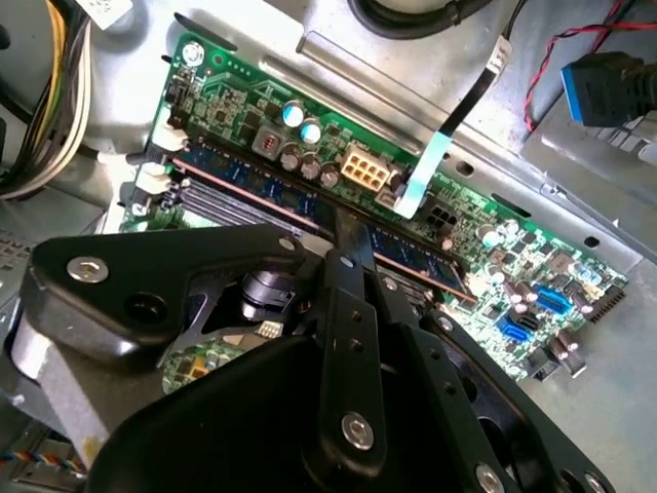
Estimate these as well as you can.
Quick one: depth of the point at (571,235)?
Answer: 20.8 cm
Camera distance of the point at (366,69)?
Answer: 16.9 cm
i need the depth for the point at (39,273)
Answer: 6.5 cm
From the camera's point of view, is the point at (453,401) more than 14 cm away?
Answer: no
